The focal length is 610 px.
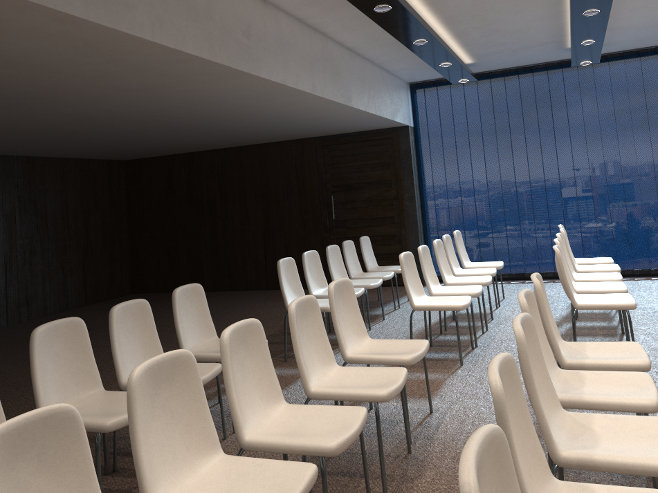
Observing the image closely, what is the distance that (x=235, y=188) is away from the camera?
34.2 ft

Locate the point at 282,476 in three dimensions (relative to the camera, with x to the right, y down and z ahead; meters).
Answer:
(-0.16, 0.80, 2.29)

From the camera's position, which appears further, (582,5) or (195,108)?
(195,108)

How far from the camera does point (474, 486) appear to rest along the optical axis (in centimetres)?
118

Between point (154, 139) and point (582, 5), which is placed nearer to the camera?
point (582, 5)

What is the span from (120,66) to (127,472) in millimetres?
2549

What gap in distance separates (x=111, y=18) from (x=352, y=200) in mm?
6683

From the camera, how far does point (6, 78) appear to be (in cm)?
419

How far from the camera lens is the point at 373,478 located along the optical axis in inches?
130

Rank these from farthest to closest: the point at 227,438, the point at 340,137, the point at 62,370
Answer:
the point at 340,137
the point at 227,438
the point at 62,370

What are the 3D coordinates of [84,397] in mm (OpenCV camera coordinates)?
(-1307, 790, 3425)

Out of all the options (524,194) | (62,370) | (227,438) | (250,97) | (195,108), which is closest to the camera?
(62,370)

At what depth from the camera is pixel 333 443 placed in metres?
2.52

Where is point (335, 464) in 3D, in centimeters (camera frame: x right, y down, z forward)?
(3, 115, 349)

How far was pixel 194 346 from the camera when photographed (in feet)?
14.3

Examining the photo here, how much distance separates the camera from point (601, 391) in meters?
2.89

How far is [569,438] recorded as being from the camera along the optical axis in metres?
2.42

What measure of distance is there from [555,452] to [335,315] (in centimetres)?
178

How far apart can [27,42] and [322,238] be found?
6824 mm

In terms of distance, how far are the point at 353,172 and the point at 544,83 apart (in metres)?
3.19

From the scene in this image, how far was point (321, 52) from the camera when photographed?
19.8ft

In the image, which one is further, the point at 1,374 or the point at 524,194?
the point at 524,194

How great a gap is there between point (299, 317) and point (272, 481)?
3.91 ft
